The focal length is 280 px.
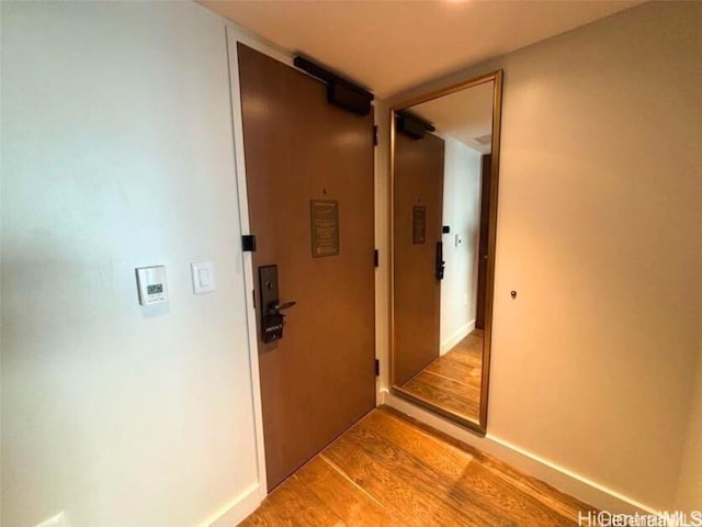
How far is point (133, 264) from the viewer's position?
37.3 inches

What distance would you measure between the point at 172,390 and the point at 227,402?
255 mm

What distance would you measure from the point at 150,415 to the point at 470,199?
7.06ft

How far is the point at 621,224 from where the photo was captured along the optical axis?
1183 millimetres

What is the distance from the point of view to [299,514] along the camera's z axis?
4.36ft

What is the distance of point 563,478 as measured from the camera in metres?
1.41

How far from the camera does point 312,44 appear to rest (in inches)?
51.1

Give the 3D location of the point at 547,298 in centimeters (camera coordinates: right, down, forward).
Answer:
(100, 17, 139)

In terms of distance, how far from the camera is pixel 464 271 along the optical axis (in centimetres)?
223

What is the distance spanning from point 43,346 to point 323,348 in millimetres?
1152

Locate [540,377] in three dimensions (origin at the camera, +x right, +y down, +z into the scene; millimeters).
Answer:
(996, 598, 1452)

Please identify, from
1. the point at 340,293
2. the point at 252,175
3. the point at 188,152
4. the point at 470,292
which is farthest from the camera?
the point at 470,292

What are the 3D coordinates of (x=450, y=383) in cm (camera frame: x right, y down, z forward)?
(76, 92, 212)

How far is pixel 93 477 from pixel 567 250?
2.07 metres

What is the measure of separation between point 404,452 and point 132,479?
1.36 metres

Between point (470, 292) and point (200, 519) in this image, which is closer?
point (200, 519)

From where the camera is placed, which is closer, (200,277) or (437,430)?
(200,277)

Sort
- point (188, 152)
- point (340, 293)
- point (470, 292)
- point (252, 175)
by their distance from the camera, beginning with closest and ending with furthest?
point (188, 152)
point (252, 175)
point (340, 293)
point (470, 292)

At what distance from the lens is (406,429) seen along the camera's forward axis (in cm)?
188

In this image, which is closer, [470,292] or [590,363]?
[590,363]

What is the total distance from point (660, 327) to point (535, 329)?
44cm

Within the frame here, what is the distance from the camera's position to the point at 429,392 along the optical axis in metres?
2.08

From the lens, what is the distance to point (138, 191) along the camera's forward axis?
951 millimetres
